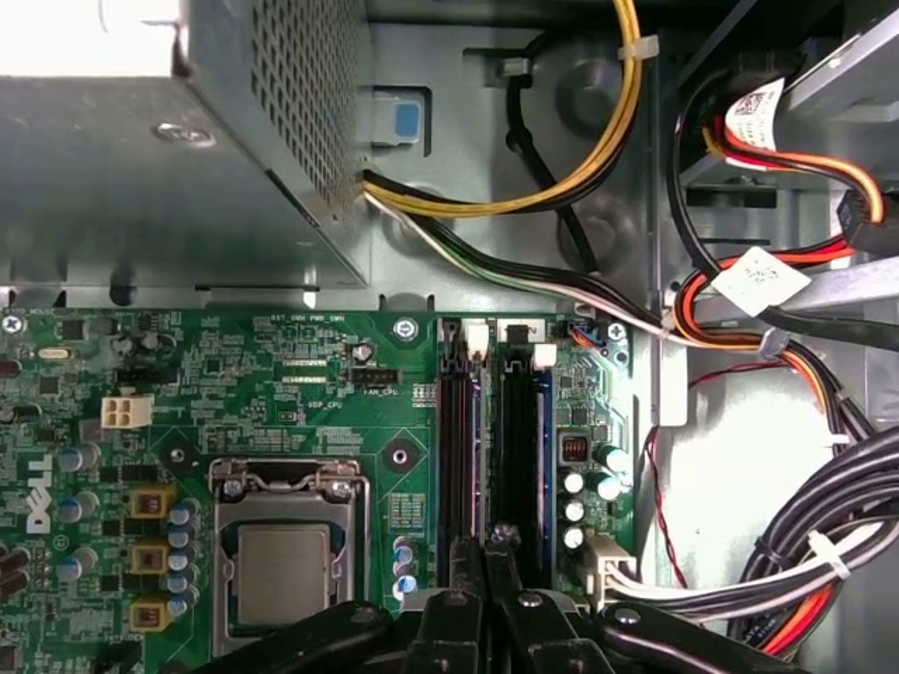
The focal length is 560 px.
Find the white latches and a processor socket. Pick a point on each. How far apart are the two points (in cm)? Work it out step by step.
White latches: pixel (545, 355), depth ≈ 17.4 cm
Processor socket: pixel (285, 562), depth ≈ 18.2 cm
Gap in the image plane ≈ 10.8 cm
Depth gap = 18.2 - 17.4 = 0.8 cm
Total distance = √(gap in the image plane² + depth gap²) = √(10.8² + 0.8²) = 10.8 cm
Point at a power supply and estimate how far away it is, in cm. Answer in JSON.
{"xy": [141, 169], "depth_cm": 7.5}
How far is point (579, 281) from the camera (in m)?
0.19
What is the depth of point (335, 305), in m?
0.20
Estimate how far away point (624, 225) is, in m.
0.20
